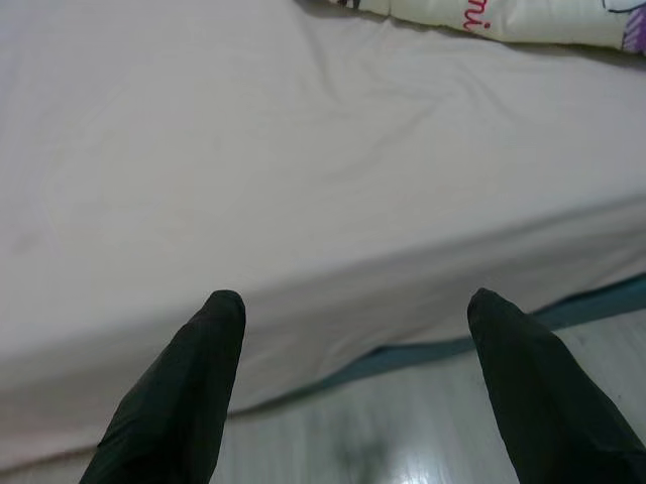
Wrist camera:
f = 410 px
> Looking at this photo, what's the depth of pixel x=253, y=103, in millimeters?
Around 458 millimeters.
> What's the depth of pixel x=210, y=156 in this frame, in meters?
I'd say 0.425 meters.
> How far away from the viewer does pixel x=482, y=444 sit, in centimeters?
Its depth is about 64.0 centimeters.
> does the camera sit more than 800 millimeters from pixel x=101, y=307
No.
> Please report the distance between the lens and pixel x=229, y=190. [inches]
The depth is 15.8 inches.
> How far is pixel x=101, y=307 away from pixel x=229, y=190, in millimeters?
~156 millimeters
